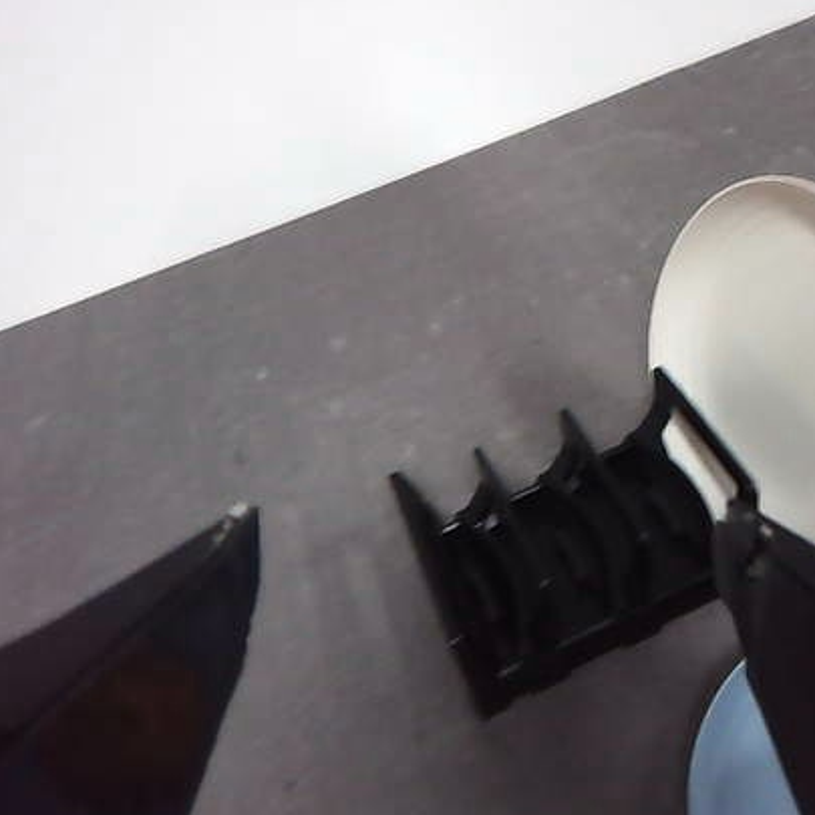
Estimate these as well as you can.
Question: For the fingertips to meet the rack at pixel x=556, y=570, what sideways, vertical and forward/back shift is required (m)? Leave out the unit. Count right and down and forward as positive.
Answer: (+0.038, +0.234, +0.336)

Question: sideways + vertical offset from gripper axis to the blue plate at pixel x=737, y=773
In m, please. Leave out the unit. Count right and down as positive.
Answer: (+0.118, +0.272)

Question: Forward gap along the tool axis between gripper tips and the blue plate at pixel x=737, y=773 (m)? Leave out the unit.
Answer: 0.225

